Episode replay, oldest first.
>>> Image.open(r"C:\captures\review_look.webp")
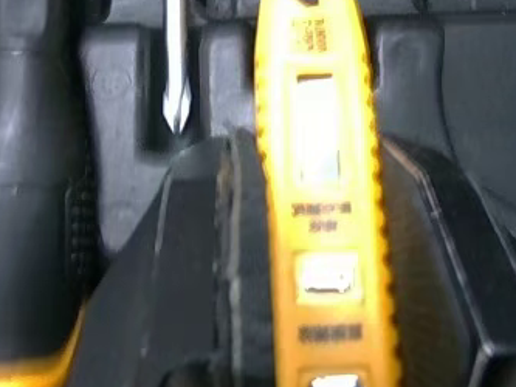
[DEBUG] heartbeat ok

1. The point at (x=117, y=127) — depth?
10.6 cm
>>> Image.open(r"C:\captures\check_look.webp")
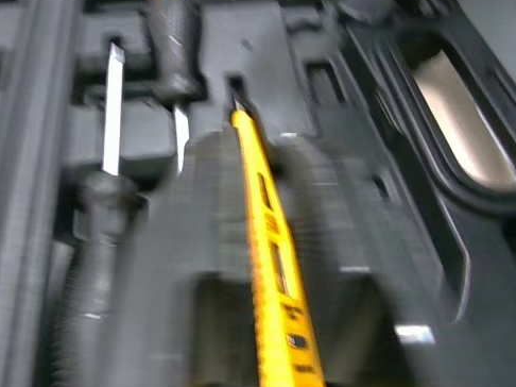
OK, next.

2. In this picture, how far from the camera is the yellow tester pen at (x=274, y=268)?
7.2 cm
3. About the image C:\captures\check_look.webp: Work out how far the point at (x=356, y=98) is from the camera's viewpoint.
18.4 cm
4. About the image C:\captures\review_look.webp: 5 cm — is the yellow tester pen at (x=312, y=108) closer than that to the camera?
no
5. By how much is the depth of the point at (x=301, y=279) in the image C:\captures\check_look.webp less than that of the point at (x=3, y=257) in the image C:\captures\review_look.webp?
2.1 cm
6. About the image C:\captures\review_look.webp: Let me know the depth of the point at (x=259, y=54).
9.2 cm
